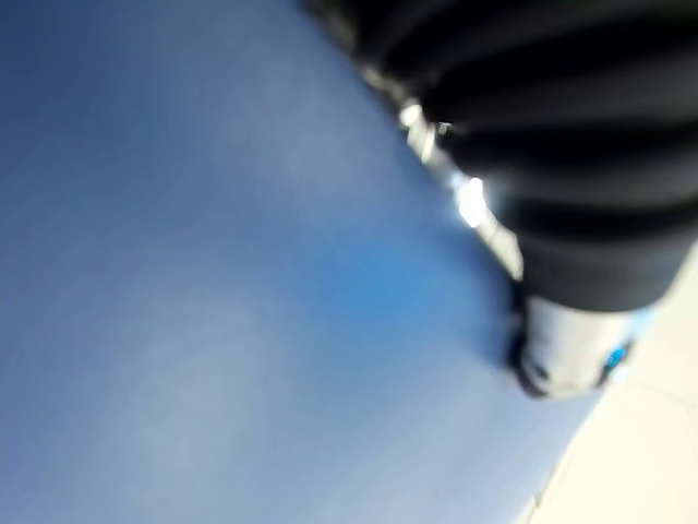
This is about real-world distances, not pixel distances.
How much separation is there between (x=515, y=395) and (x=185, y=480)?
172mm

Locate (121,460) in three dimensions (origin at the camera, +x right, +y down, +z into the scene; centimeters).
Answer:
(-4.1, 3.3, 5.7)

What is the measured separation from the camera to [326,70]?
2.32 inches

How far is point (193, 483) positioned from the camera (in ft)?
0.237

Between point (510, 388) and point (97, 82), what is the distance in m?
0.202

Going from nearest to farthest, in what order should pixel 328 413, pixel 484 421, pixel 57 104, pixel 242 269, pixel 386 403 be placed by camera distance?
pixel 57 104 → pixel 242 269 → pixel 328 413 → pixel 386 403 → pixel 484 421

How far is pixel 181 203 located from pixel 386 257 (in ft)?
0.240

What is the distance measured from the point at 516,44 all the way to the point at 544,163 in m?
0.025

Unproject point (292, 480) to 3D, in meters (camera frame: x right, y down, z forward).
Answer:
(-0.017, 0.057, 0.089)

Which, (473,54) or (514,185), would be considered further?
(514,185)

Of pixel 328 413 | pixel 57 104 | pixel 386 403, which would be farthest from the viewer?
pixel 386 403

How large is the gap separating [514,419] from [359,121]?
0.656 feet

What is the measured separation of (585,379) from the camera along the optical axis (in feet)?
0.495

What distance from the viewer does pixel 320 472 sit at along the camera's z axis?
103 mm

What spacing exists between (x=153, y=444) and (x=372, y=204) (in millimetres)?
63

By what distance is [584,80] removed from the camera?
0.050 m

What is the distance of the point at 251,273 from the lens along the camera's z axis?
6.4cm

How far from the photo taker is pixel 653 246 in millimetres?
64

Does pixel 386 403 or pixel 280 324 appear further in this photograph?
pixel 386 403

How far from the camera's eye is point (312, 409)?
0.277ft

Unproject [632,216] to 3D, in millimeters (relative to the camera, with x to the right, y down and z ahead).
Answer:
(53, -10, 63)

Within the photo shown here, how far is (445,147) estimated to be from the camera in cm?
6.6

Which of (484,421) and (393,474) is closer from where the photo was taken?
(393,474)
